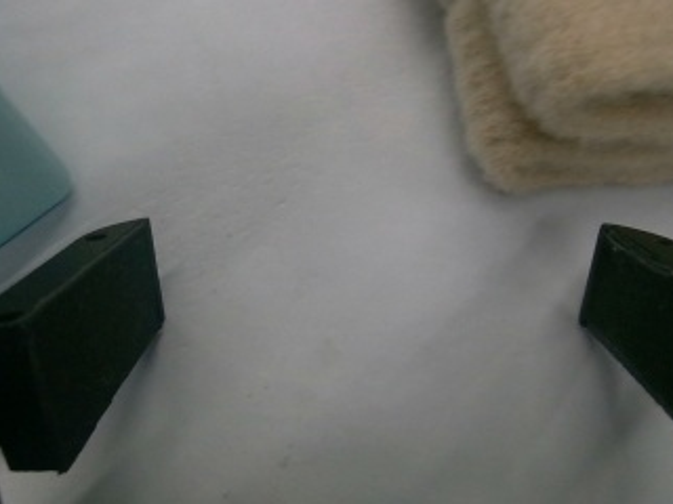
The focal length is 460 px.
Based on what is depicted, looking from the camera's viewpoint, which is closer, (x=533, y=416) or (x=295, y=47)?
(x=533, y=416)

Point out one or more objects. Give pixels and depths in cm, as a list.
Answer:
- cuff [623,95]: 8.5 cm

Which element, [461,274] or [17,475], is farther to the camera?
[461,274]

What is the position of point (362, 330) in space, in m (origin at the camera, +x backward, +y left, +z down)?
(-0.098, -0.006, 0.017)

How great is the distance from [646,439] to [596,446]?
11 mm

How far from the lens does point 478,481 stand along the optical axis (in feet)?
0.284

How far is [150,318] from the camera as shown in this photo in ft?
0.287

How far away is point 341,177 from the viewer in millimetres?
113

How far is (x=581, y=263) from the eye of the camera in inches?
4.13

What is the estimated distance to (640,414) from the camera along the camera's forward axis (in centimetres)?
9.2

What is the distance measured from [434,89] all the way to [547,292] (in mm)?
62

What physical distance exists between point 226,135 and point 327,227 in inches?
1.45

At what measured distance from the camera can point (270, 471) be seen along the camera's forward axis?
0.087 metres

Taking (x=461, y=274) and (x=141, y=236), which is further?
(x=461, y=274)

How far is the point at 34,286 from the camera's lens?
0.209ft

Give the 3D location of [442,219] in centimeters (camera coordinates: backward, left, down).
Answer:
(-10.9, -2.5, -0.8)

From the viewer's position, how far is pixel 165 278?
0.335 feet

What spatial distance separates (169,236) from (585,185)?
0.102 m
